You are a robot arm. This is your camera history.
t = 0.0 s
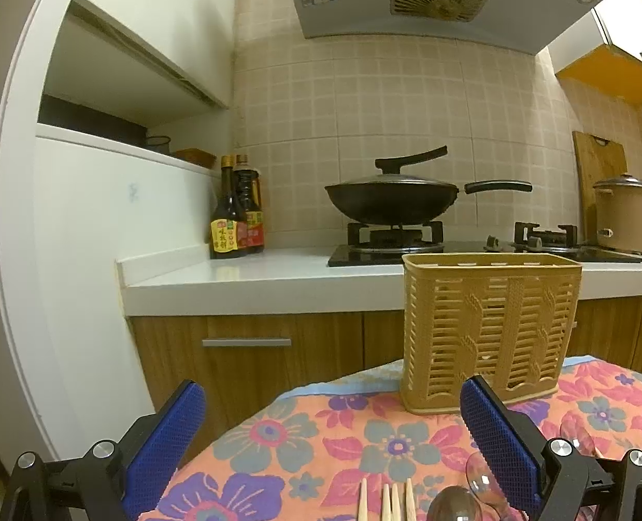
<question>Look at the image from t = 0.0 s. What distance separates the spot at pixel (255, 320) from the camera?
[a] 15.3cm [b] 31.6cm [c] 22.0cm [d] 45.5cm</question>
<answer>[d]</answer>
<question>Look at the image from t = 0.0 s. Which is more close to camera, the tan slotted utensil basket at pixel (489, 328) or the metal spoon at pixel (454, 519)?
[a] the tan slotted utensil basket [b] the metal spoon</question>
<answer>[b]</answer>
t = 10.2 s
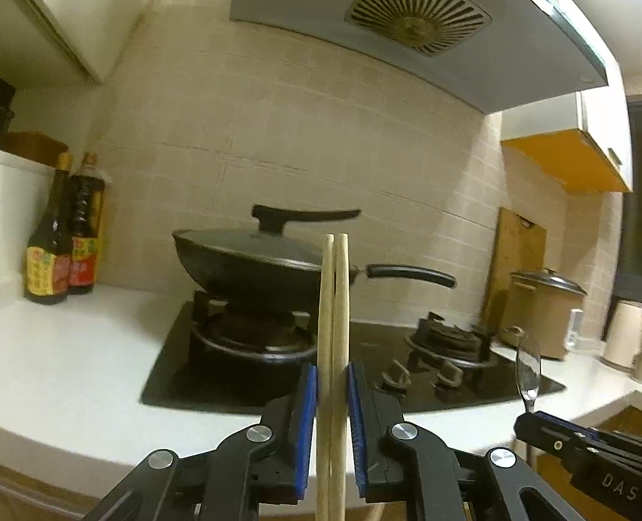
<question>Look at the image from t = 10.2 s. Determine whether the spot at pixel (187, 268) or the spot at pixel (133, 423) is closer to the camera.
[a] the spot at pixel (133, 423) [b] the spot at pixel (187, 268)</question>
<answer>[a]</answer>
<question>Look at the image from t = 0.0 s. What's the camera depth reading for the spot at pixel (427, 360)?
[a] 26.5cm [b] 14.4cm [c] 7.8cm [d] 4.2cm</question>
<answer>[a]</answer>
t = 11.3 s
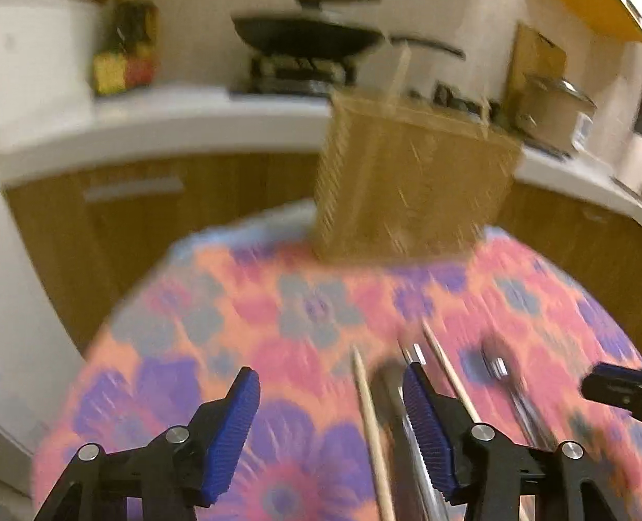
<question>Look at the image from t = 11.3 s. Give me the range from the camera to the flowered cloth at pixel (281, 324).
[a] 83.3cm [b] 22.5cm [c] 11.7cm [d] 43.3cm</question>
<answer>[b]</answer>
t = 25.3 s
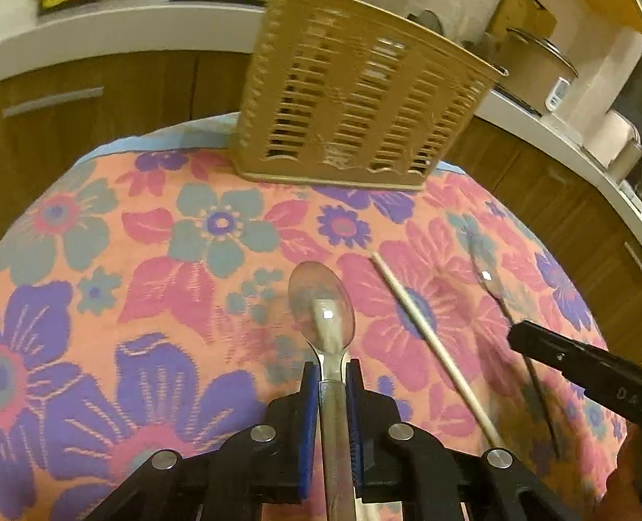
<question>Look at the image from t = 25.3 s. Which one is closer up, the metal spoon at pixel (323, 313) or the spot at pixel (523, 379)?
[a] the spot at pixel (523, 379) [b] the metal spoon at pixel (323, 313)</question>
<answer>[b]</answer>
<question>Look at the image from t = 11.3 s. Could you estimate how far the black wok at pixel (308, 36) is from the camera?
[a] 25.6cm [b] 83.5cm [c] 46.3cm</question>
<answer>[c]</answer>
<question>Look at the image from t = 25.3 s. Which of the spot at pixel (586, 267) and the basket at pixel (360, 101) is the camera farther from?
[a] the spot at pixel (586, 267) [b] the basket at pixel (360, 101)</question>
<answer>[a]</answer>
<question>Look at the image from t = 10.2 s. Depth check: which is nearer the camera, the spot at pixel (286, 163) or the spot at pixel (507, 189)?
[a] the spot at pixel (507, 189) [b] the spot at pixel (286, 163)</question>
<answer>[b]</answer>
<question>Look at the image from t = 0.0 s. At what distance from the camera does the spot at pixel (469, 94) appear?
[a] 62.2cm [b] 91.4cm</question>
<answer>[b]</answer>
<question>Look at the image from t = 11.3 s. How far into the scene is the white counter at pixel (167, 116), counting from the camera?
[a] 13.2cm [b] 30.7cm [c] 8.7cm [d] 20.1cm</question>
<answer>[b]</answer>
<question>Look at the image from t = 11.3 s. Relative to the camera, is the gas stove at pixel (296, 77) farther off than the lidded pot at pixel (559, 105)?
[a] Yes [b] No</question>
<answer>[b]</answer>
